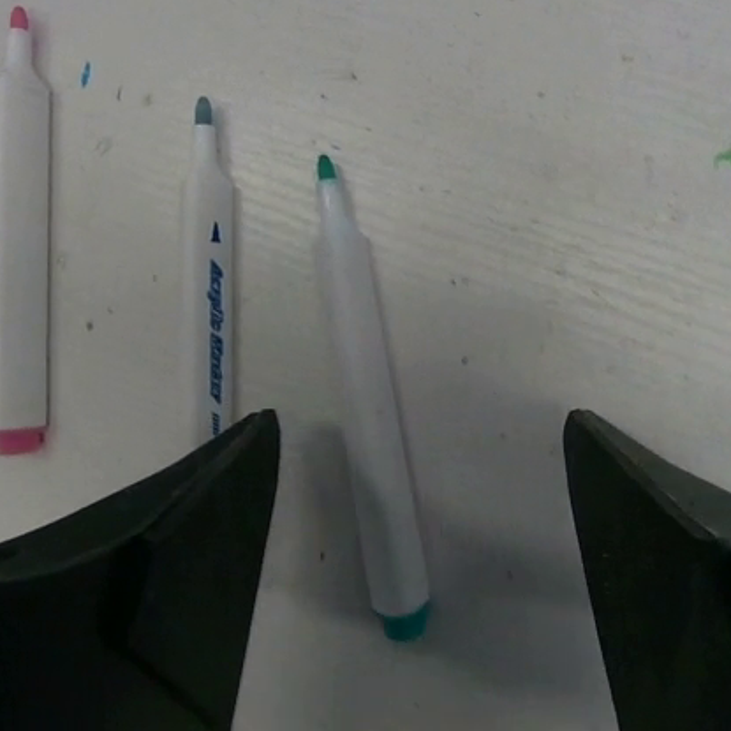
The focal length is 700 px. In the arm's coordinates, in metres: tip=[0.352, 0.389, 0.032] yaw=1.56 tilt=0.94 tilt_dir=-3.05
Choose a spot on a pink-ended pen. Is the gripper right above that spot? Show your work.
Pink-ended pen: pixel (22, 124)
Spot straight below the gripper: (428, 400)
Offset right in the image ~ -0.103 m
Offset up in the image ~ 0.069 m
Image right, in the arm's axes = (cos(yaw), sin(yaw)) = (cos(1.56), sin(1.56)) = (0.011, 1.000)
Image up, in the arm's axes = (-sin(yaw), cos(yaw)) = (-1.000, 0.011)
Move = offset right * image right + offset up * image up = -0.103 * (0.011, 1.000) + 0.069 * (-1.000, 0.011) = (-0.070, -0.102) m
New position = tip + move = (0.352, 0.389) + (-0.070, -0.102) = (0.282, 0.287) m
Length of the move = sqrt((-0.070)**2 + (-0.102)**2) = 0.124 m
Lined up (within 0.02 m)? 0.124 >= 0.02, so no
